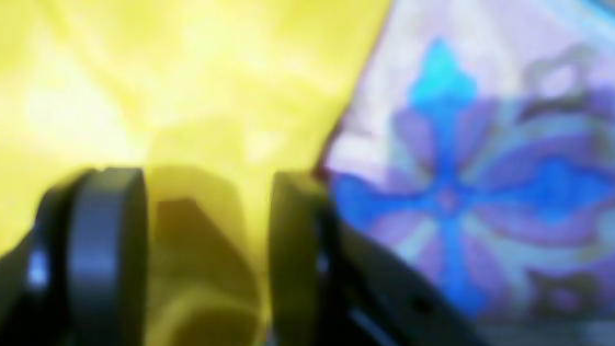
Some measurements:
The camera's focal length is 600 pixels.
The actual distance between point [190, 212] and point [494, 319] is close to 7.0 cm.
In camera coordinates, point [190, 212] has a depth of 13.4 cm.
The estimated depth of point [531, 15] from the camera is 14.1 cm.
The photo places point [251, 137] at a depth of 13.5 cm.
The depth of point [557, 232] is 13.6 cm.
